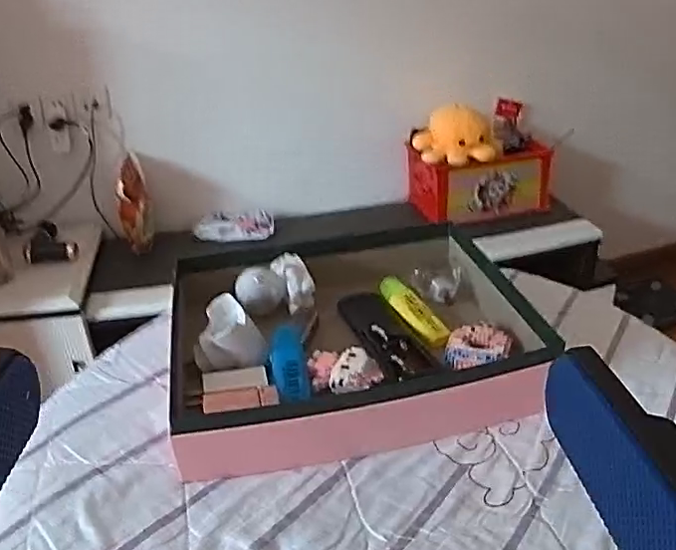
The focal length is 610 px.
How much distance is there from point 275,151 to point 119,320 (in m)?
0.584

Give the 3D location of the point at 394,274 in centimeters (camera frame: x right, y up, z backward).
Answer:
(5.8, 0.0, -62.9)

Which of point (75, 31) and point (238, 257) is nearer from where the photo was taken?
point (238, 257)

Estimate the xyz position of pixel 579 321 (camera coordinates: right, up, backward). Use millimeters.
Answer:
(224, -49, -540)

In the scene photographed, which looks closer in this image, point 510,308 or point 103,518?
point 103,518

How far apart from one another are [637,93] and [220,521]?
178.9 centimetres

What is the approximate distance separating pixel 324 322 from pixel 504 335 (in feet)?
0.552

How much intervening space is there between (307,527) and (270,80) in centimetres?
124.1

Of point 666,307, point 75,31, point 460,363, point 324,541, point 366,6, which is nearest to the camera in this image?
point 324,541

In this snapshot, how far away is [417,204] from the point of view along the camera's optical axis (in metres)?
1.578

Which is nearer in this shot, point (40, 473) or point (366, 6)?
point (40, 473)

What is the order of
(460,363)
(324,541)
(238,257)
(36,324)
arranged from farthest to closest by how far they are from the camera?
(36,324), (238,257), (460,363), (324,541)

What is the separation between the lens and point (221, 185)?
1.518 metres

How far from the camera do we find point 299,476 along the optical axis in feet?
1.336

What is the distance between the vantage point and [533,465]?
15.64 inches

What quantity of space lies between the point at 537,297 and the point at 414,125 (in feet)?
3.477

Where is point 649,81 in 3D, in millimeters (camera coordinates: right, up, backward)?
(987, 561, -1669)

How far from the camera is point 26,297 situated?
118.1 cm

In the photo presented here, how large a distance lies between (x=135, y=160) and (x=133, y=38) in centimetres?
30.3

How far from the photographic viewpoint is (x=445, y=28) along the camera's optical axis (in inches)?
57.63

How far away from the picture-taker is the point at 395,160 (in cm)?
159.2

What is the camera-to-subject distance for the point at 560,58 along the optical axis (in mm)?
1570

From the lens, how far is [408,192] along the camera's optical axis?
164.0 centimetres
